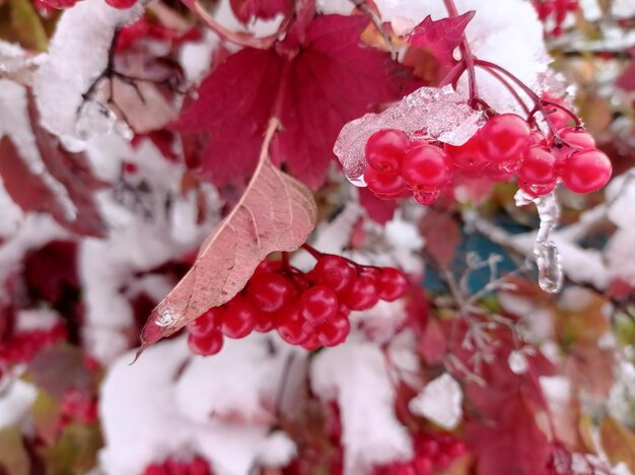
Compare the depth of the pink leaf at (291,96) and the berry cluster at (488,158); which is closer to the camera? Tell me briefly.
That would be the berry cluster.
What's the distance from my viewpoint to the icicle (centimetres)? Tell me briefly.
Depth: 16.3 centimeters.
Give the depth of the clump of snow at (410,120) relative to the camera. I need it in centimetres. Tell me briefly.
Roughly 15.6 centimeters.
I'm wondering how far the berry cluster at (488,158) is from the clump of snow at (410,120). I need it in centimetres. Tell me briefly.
It comes to 1.9 centimeters.
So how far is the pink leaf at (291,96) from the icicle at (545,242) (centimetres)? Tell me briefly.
Around 7.1 centimeters.
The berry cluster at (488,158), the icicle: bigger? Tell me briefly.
The berry cluster wins.
